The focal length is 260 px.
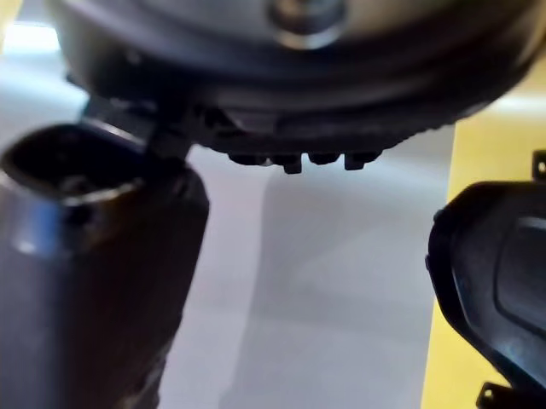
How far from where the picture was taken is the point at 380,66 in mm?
47

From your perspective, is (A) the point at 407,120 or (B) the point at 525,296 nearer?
(A) the point at 407,120

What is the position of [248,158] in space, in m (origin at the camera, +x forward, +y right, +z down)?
(0.101, -0.012, -0.020)

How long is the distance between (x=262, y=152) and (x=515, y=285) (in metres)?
0.139

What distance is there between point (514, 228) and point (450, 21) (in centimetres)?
13.5

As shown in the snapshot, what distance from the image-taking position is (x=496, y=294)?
0.137 m

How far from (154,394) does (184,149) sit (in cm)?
8.2

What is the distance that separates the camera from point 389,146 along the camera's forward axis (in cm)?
7.6

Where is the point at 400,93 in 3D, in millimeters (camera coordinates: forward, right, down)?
(51, 24, -23)

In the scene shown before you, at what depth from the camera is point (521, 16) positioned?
45 millimetres

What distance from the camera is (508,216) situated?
0.448ft

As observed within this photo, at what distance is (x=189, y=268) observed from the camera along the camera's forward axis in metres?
0.073

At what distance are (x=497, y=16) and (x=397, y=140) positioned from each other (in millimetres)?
31

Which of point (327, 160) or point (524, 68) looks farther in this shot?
point (327, 160)

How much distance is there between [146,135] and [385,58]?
0.158ft

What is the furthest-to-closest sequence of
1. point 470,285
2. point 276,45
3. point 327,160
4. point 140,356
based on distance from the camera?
point 470,285
point 327,160
point 140,356
point 276,45

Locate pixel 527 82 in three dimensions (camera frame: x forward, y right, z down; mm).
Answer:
(187, 183, -95)

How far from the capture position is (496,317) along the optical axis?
14.0cm

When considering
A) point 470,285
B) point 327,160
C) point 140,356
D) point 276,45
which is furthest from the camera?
point 470,285

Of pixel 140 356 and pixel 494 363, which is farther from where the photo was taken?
pixel 494 363

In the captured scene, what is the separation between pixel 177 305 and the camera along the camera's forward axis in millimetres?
74

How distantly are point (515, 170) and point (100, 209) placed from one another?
0.849 feet

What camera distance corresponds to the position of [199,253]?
0.076 m
